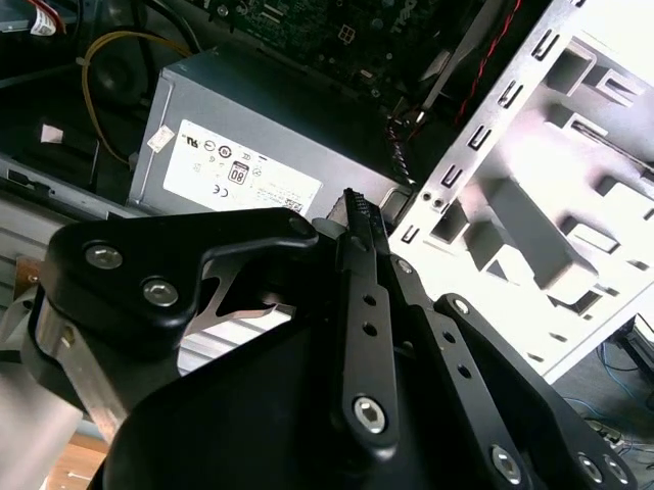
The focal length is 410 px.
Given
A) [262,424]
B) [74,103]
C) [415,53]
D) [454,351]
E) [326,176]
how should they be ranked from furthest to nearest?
1. [74,103]
2. [415,53]
3. [326,176]
4. [454,351]
5. [262,424]

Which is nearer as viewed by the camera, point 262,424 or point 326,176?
point 262,424

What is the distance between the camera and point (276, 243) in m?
0.105

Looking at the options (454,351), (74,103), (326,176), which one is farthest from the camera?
(74,103)

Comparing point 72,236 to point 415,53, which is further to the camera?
point 415,53

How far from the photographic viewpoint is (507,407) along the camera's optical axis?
0.095 metres

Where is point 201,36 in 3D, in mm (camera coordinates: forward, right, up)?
(317, -98, 162)

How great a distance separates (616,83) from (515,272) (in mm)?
196

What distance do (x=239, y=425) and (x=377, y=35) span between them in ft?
1.010

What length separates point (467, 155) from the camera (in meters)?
0.192

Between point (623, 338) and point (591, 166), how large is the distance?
39.63 inches

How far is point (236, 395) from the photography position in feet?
0.220

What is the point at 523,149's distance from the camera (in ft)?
1.167

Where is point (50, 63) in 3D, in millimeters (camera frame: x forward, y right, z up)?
(293, -202, 130)

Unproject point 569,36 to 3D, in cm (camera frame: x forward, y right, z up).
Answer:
(16.2, 9.9, 8.4)

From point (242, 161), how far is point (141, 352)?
0.153 m

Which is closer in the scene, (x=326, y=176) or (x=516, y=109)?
(x=516, y=109)

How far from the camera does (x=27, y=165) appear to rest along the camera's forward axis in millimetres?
213

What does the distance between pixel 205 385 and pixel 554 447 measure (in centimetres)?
7.0

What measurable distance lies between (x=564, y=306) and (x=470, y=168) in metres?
0.290

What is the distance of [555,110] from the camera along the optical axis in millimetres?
336

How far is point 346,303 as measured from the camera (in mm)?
91

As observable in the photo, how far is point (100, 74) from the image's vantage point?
0.333m
